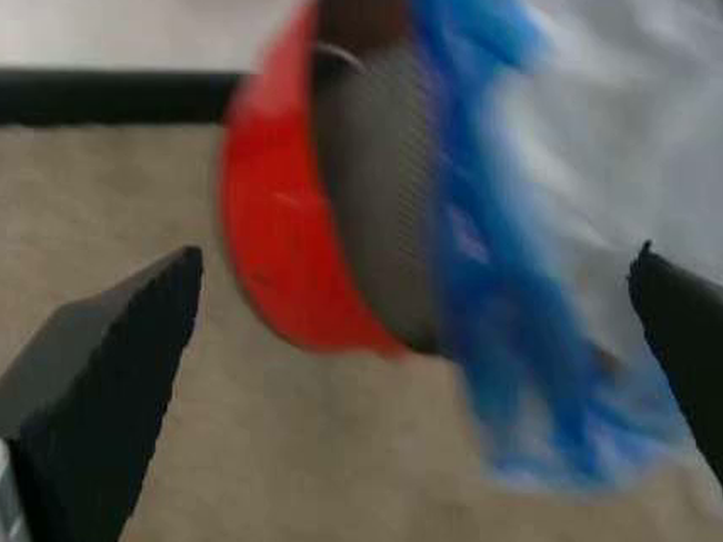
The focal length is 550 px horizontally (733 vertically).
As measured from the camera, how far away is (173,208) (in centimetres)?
52.8

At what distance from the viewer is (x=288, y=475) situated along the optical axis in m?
0.461

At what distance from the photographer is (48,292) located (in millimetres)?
449

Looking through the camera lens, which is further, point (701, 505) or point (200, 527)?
point (701, 505)

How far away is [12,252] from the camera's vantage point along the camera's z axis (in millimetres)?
452

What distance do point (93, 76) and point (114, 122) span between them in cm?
4.3

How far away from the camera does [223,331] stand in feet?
1.622

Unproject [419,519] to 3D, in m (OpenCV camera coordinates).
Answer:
(0.052, 0.165, 0.487)

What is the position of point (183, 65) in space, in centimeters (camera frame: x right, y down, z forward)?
(-17.1, -14.9, 53.1)

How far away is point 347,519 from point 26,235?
324 mm

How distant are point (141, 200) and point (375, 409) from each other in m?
0.266

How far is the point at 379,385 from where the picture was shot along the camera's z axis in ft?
1.746

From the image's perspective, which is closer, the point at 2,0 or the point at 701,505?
the point at 2,0

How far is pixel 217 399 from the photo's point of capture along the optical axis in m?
0.466

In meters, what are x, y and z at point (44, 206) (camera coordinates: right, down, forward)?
(-0.274, -0.042, 0.478)

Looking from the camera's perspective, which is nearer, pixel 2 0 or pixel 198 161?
pixel 2 0

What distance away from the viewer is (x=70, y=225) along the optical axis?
480 millimetres

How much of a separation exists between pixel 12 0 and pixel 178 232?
188mm

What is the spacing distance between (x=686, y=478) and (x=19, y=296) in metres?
0.692

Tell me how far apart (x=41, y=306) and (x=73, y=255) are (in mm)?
43

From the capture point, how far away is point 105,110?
1.726ft
